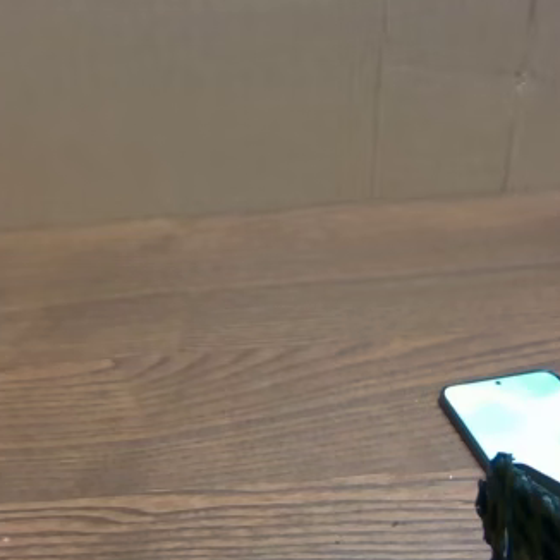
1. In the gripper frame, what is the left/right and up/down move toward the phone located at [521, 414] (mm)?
right: 171 millimeters and down: 135 millimeters
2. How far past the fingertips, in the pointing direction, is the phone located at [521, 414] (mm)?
186 millimeters
